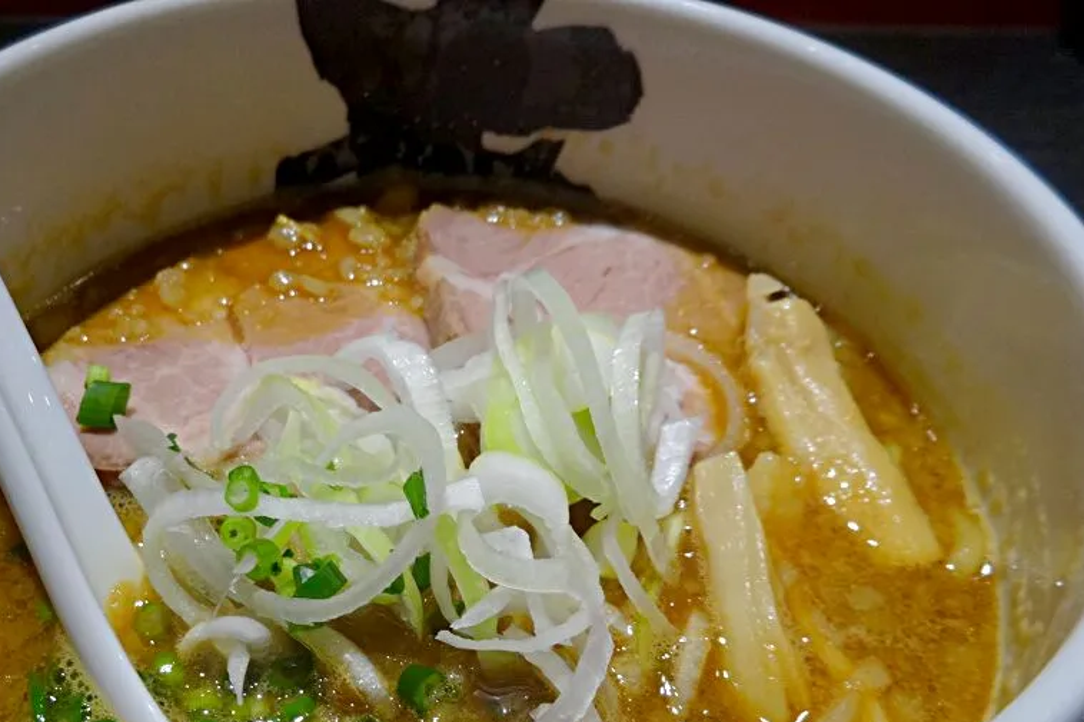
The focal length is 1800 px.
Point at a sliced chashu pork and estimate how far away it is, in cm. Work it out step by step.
Pixel: (218, 359)
Edge pixels: (66, 408), (406, 310)
Apparent size = sqrt((406 - 66)^2 + (408 - 310)^2) = 354 px
True size: about 5.3 cm
Depth = focal length * true size / apparent size = 1800 * 5.3 / 354 = 26.9 cm
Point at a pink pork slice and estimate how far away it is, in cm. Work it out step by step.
Pixel: (555, 252)
Edge pixels: (418, 266), (698, 269)
Apparent size = sqrt((698 - 418)^2 + (269 - 266)^2) = 280 px
True size: about 4.4 cm
Depth = focal length * true size / apparent size = 1800 * 4.4 / 280 = 28.3 cm
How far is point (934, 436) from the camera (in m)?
0.269
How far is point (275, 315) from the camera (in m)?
0.276
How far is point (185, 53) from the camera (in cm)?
26.6
